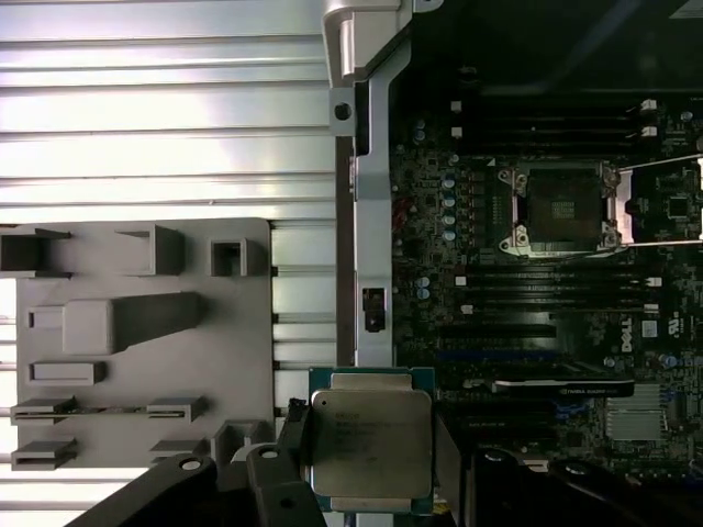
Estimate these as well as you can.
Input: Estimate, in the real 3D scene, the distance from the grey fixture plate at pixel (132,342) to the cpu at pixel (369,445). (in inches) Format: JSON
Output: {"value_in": 6.5}
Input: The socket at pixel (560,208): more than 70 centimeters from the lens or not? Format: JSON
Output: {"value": false}
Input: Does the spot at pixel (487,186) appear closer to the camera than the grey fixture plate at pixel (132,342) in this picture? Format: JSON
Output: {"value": false}
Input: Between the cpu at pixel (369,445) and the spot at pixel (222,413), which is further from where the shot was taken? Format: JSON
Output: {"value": "spot at pixel (222,413)"}
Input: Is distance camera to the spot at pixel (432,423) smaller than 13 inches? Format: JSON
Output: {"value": true}
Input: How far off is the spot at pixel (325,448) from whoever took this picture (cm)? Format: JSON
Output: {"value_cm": 15.2}
